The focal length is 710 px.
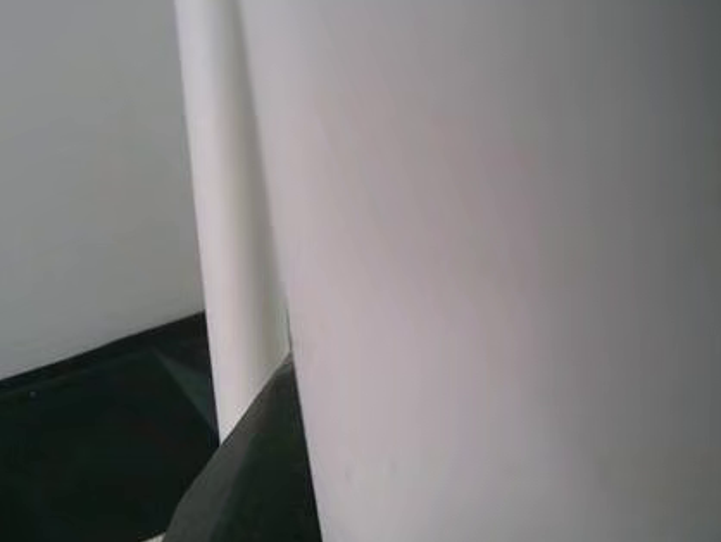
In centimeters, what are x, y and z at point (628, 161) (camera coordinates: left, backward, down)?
(-1.7, -4.3, -0.7)

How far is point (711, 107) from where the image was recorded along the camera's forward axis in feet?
0.13

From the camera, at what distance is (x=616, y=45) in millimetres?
41

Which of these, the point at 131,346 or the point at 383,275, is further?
the point at 131,346

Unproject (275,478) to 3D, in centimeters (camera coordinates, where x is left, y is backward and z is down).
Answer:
(0.7, -6.2, 1.8)

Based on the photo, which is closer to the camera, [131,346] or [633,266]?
[633,266]

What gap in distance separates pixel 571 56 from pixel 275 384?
50 millimetres

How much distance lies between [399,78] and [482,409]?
0.081ft

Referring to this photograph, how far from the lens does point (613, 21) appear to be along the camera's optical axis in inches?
1.60

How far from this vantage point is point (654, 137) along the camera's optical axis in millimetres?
42

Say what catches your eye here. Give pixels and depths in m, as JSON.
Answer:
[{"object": "leg", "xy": [530, 277], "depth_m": 0.047}]

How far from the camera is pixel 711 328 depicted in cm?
4.7

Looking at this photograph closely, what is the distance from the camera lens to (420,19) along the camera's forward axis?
45 millimetres

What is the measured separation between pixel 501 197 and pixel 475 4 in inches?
0.47

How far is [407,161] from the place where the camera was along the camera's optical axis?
0.05 m

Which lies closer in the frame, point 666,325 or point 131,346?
point 666,325

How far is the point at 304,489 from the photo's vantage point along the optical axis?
0.06 meters

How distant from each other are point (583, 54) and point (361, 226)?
0.02 m
